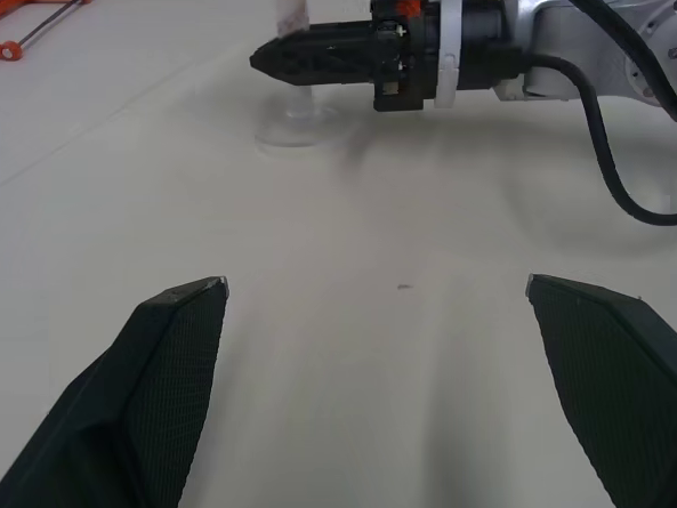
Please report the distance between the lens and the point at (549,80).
22.6 centimetres
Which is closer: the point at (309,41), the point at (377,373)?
the point at (377,373)
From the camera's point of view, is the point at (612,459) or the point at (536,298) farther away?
the point at (536,298)
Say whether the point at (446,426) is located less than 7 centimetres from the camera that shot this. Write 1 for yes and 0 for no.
0
